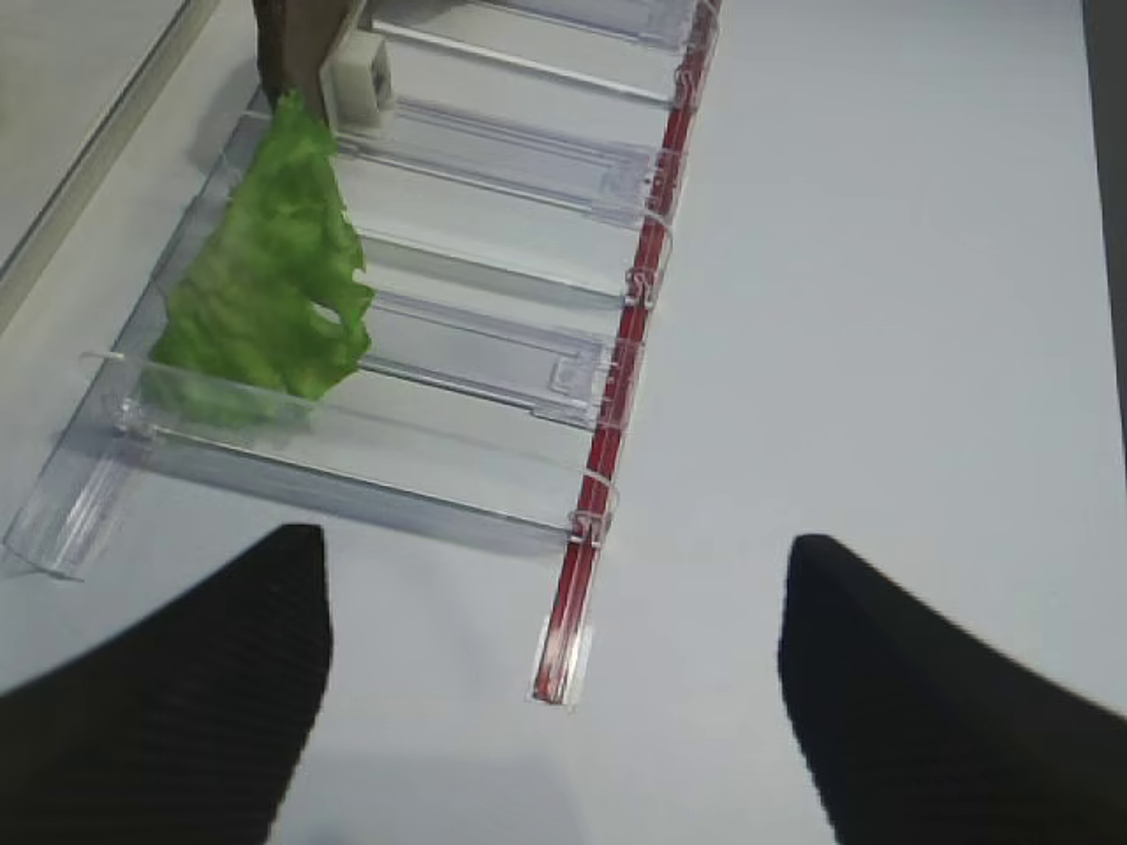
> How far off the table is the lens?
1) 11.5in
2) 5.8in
1) 11.5in
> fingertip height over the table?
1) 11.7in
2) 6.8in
2) 6.8in
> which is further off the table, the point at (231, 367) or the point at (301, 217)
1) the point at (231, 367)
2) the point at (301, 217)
2) the point at (301, 217)
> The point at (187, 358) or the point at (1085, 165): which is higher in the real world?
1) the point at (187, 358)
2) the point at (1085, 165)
1) the point at (187, 358)
